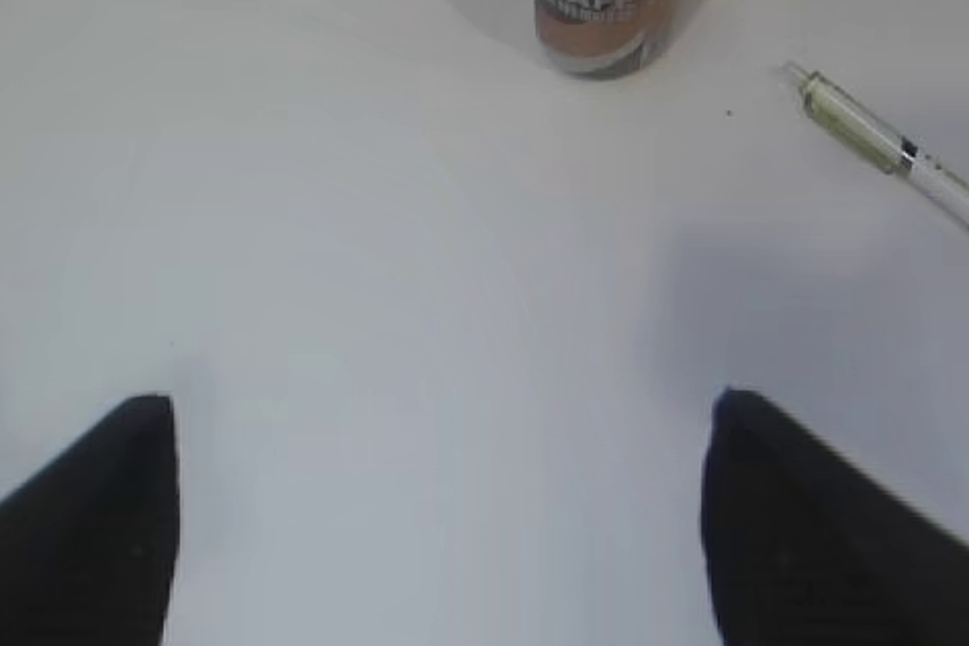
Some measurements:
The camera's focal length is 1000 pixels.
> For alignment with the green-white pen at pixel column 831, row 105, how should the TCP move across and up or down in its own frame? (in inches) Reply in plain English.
The alignment correction needed for the green-white pen at pixel column 831, row 105 in gripper coordinates is 6.4 inches right and 1.5 inches down.
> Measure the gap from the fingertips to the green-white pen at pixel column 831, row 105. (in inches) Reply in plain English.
Around 13.3 inches to the green-white pen at pixel column 831, row 105.
